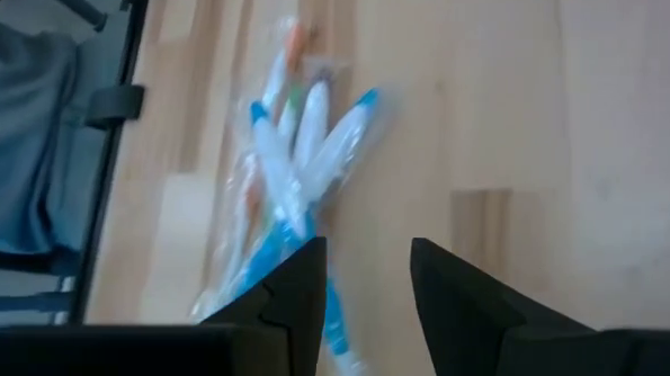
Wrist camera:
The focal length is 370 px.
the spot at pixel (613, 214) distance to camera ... 13 centimeters.
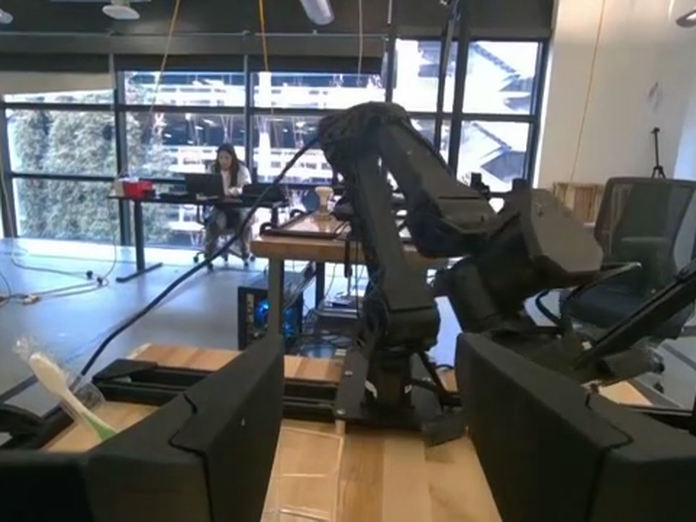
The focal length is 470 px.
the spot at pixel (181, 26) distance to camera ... 426 centimeters.
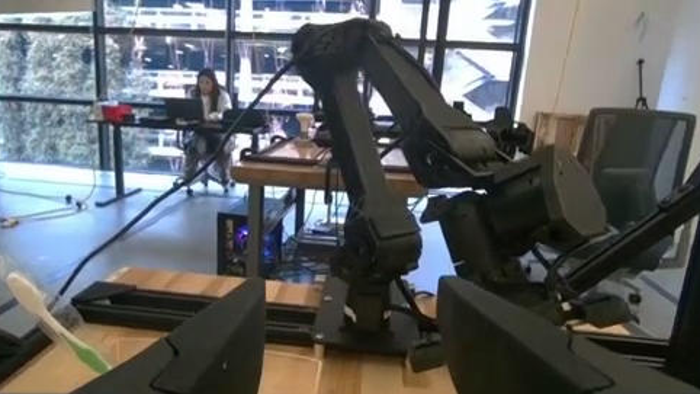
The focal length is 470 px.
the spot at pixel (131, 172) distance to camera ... 434 centimeters.
